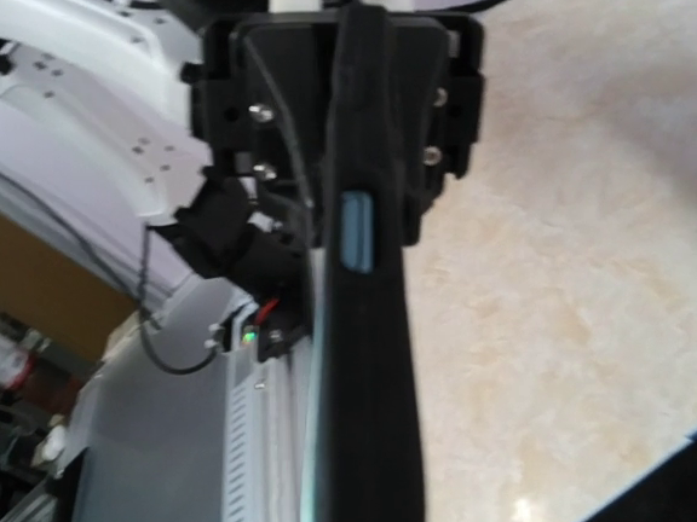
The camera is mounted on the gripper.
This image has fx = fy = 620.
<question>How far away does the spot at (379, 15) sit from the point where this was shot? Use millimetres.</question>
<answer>145</answer>
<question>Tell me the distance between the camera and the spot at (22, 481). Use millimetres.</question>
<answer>3408</answer>
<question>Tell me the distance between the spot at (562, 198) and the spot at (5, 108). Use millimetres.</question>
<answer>665</answer>
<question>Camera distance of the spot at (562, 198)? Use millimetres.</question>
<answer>405</answer>
